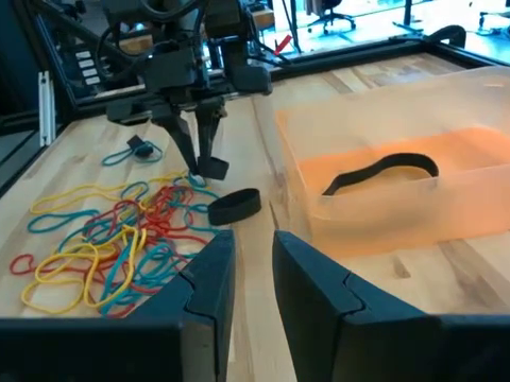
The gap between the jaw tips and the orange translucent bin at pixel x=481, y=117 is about 40.9 cm.
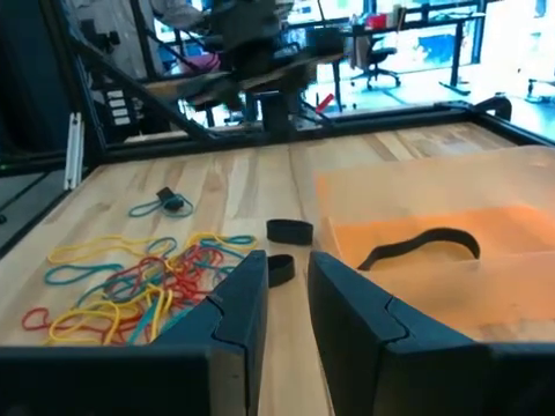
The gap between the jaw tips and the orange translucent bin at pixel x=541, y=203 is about 41.7 cm.
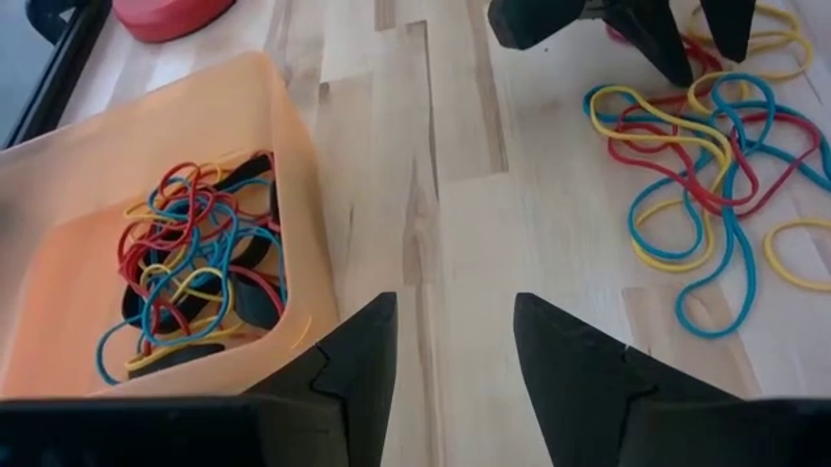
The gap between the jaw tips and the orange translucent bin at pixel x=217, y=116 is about 24.2 cm.
